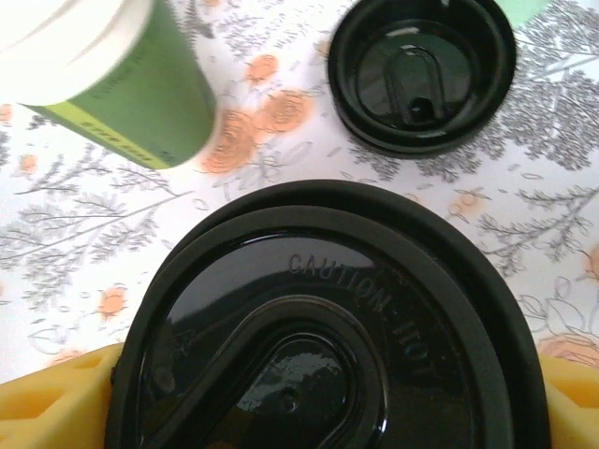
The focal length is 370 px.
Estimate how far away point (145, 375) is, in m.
0.072
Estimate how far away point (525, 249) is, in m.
0.177
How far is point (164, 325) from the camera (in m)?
0.074
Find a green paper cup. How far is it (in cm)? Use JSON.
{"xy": [107, 67], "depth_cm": 13.8}
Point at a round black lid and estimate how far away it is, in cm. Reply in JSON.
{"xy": [421, 69], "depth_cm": 19.4}
